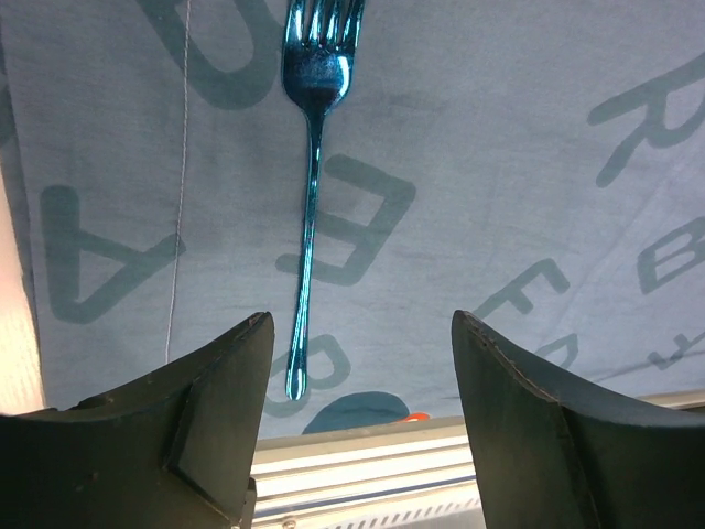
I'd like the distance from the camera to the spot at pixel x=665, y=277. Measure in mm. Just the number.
275
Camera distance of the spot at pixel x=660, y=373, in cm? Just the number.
36.3
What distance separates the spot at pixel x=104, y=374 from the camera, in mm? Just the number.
192
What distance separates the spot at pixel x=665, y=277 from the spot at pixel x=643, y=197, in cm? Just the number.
8.6
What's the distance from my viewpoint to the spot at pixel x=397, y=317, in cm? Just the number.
22.5
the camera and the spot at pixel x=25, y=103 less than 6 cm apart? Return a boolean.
false
